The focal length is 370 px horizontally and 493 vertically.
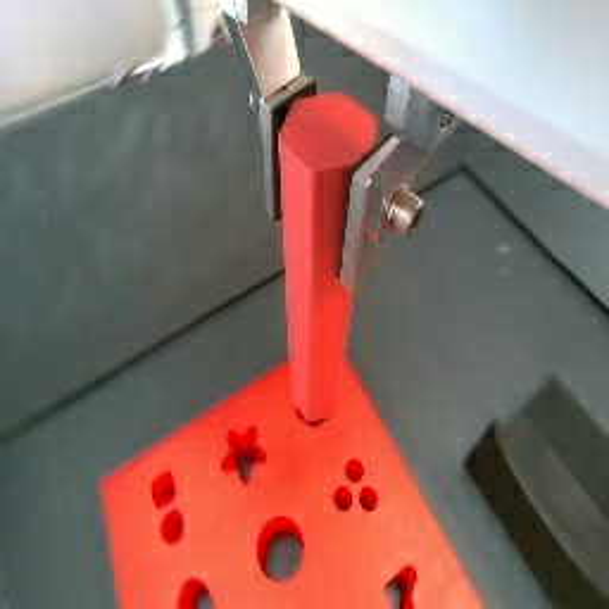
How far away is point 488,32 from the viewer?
67mm

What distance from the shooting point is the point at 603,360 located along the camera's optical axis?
39.7cm

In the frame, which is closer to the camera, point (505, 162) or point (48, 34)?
point (505, 162)

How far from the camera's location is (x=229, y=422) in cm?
33.3

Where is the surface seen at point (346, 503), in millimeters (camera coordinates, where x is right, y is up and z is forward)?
(41, -123, 311)

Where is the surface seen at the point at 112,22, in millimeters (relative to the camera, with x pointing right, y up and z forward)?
(-356, 413, 712)

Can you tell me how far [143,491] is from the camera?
0.308m

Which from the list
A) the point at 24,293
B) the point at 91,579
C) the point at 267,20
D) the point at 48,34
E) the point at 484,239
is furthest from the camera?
the point at 48,34

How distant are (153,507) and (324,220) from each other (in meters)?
0.260

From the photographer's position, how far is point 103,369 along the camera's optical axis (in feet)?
1.346

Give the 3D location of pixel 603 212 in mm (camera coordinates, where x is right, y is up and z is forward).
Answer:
(410, 95, 495)

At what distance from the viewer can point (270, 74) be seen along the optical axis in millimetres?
126

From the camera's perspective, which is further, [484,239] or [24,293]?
[484,239]

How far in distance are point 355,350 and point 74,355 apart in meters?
0.306

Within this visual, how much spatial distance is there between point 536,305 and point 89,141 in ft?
1.693

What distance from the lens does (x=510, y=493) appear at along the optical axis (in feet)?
0.999

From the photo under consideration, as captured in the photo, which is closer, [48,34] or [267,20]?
[267,20]

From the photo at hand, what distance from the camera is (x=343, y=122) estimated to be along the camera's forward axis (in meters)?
0.126

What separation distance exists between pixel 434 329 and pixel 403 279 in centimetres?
6.2

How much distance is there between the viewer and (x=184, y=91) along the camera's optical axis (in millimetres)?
410

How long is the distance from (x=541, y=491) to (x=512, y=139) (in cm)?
35.2

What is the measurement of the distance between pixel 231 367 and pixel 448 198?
347 millimetres

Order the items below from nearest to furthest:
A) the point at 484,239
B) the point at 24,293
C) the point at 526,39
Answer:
the point at 526,39 → the point at 24,293 → the point at 484,239
